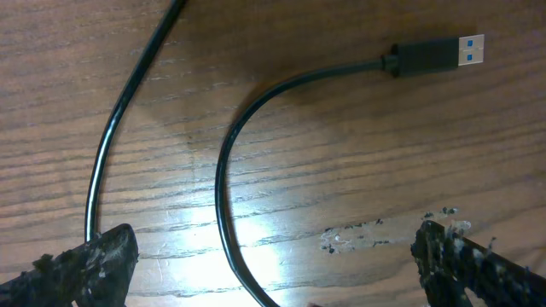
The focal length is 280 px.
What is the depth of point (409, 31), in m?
0.126
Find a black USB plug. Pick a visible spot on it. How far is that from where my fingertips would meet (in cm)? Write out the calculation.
Where the fingertips would meet: pixel (269, 253), depth ~ 9.5 cm
Black USB plug: pixel (435, 55), depth ~ 12.3 cm
Ahead = object depth - fingertip depth = 12.3 - 9.5 = 2.8 cm
Right of the fingertips ~ 7.4 cm
Down from the fingertips ~ -7.8 cm
Straight-line distance = sqrt(ahead**2 + right**2 + down**2) = sqrt(2.8**2 + 7.4**2 + (-7.8)**2) = 11.1 cm
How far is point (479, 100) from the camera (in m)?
0.133
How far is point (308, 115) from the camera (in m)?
0.135
